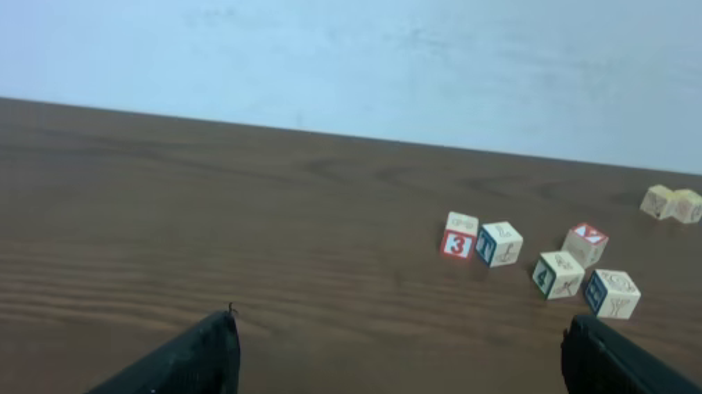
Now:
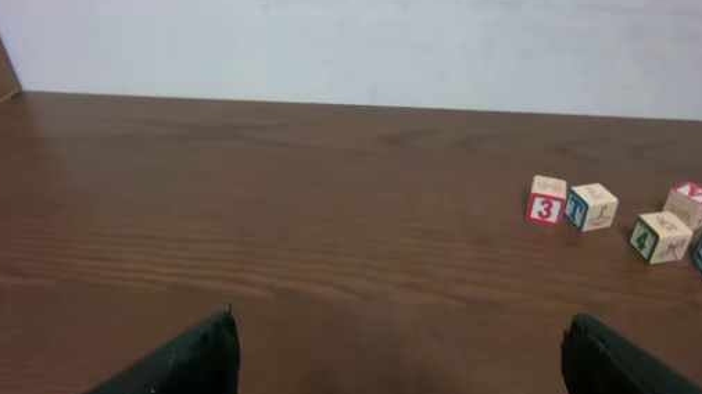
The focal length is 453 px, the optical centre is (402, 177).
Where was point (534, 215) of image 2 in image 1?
[447, 250]
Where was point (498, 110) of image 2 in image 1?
[420, 142]
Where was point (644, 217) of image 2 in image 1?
[544, 255]
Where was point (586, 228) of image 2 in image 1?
[493, 264]
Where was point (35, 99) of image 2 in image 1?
out of view
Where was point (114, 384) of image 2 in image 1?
on the gripper
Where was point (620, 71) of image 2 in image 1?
[532, 115]
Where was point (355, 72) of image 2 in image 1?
[281, 96]
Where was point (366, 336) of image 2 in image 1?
[277, 373]
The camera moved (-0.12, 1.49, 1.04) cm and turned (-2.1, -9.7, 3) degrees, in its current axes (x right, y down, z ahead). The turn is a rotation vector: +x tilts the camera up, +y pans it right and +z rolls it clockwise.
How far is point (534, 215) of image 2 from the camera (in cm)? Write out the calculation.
Match in image 1: (447, 250)
Lens distortion: small
Corrected for the turn = (447, 250) rotated by (2.1, 9.7, -3) degrees = (530, 231)
Disparity in y = 231 - 215 = 16 px
Pixels from centre = 231 - 177 = 54 px
Depth = (focal length * move down - pixels from centre * move ahead) / disparity = (453 * 1.49 - 54 * 1.04) / 16 = (674.97 - 56.16) / 16 = 618.81 / 16 = 38.7 cm
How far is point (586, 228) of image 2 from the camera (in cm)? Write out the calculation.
Match in image 1: (493, 264)
Lens distortion: small
Corrected for the turn = (493, 264) rotated by (2.1, 9.7, -3) degrees = (580, 244)
Disparity in y = 244 - 228 = 16 px
Pixels from centre = 244 - 177 = 67 px
Depth = (focal length * move down - pixels from centre * move ahead) / disparity = (453 * 1.49 - 67 * 1.04) / 16 = (674.97 - 69.68) / 16 = 605.29 / 16 = 37.8 cm
